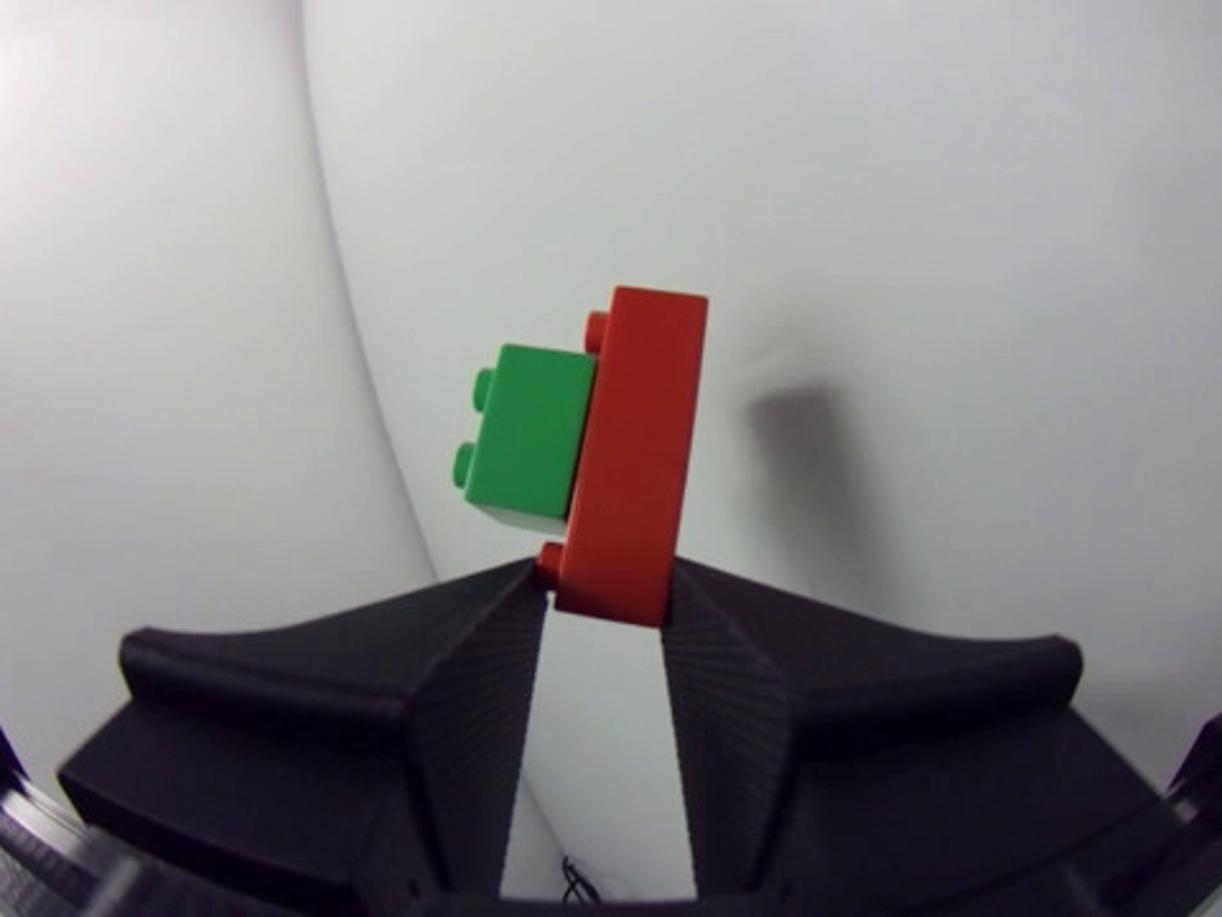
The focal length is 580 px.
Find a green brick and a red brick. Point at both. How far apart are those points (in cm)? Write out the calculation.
Green brick: pixel (528, 454), depth ≈ 11.3 cm
Red brick: pixel (630, 459), depth ≈ 11.1 cm
Offset in the image plane ≈ 2.0 cm
Depth offset = 11.3 − 11.1 = 0.2 cm
Distance = √(offset in the image plane² + depth offset²) = √(2.0² + 0.2²) = 2.0 cm
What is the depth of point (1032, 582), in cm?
9.2
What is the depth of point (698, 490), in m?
0.182
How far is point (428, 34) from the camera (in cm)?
26.1
